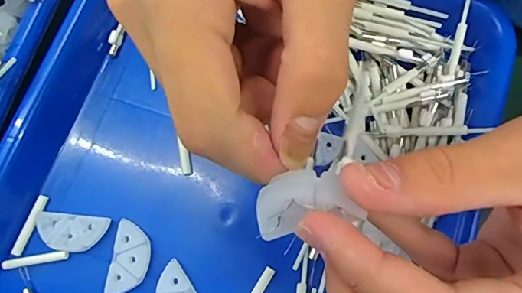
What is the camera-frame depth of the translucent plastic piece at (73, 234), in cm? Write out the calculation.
Edge pixels: (35, 221), (108, 228)
Real size parallel to the image plane ≈ 4.0 cm
Size in pixels = √((108 - 35)² + (228 - 221)²) = 73 px
Focal length ≈ 440 px
Depth = focal length · real size / size in pixels = 440 · 4.0 / 73 = 24.1 cm
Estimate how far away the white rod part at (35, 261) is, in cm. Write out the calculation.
Edge pixels: (0, 266), (69, 254)
Real size parallel to the image plane ≈ 3.8 cm
Size in pixels = √((69 - 0)² + (266 - 254)²) = 70 px
Depth = focal length · real size / size in pixels = 440 · 3.8 / 70 = 23.9 cm
